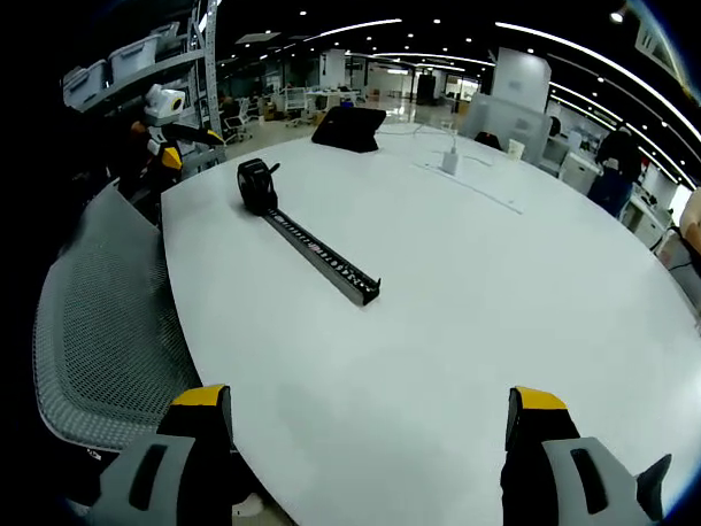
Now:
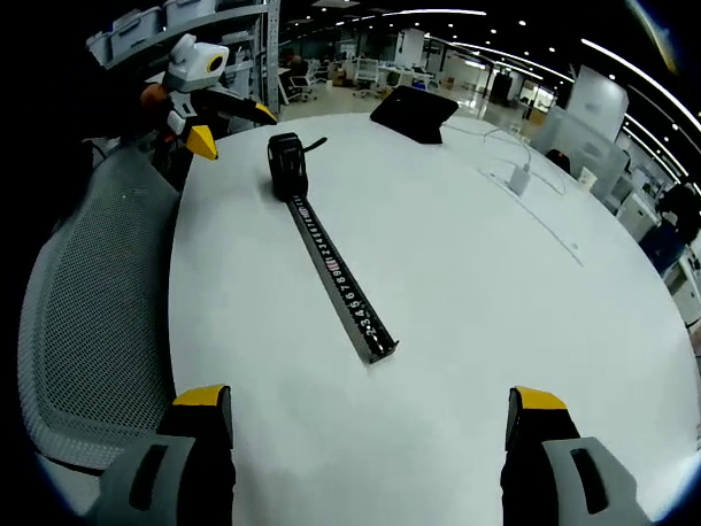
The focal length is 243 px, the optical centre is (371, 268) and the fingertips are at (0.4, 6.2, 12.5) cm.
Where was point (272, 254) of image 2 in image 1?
[259, 258]
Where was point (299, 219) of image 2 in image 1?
[277, 225]
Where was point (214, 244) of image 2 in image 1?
[205, 256]
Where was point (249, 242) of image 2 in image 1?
[236, 251]
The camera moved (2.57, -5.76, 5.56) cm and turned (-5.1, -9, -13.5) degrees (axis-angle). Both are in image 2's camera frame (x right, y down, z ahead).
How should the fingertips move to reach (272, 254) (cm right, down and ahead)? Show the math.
In image 1: (259, 258)
Lens distortion: small
With the camera's turn undone = (259, 258) rotated by (5.1, 9, 13.5) degrees = (309, 217)
Disparity in x = 309 − 272 = 37 px
Pixels from centre = 309 − 371 = -62 px
Depth = (focal length × move right − pixels from centre × move ahead) ÷ disparity = (243 × 2.57 − (-62) × 5.56) ÷ 37 = (624.51 − (-344.72)) ÷ 37 = 969.23 ÷ 37 = 26.2 cm
Right of the camera ≈ -11.3 cm
Down from the camera ≈ -1.6 cm
From the fingertips = (right, down, depth) − fingertips = (-11.3, -1.6, 26.2) − (0.4, 6.2, 12.5) = (-11.7, -7.8, 13.7) cm
Between the fingers? no
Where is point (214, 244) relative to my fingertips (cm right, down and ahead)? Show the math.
In image 1: (205, 256)
Lens distortion: significant, but it mostly cancels in the depth
With the camera's turn undone = (205, 256) rotated by (5.1, 9, 13.5) degrees = (263, 205)
Disparity in x = 263 − 214 = 49 px
Pixels from centre = 263 − 371 = -108 px
Depth = (focal length × move right − pixels from centre × move ahead) ÷ disparity = (243 × 2.57 − (-108) × 5.56) ÷ 49 = (624.51 − (-600.48)) ÷ 49 = 1224.99 ÷ 49 = 25.0 cm
Right of the camera ≈ -19.1 cm
Down from the camera ≈ -2.9 cm
From the fingertips = (right, down, depth) − fingertips = (-19.1, -2.9, 25.0) − (0.4, 6.2, 12.5) = (-19.5, -9.1, 12.5) cm
Between the fingers? no
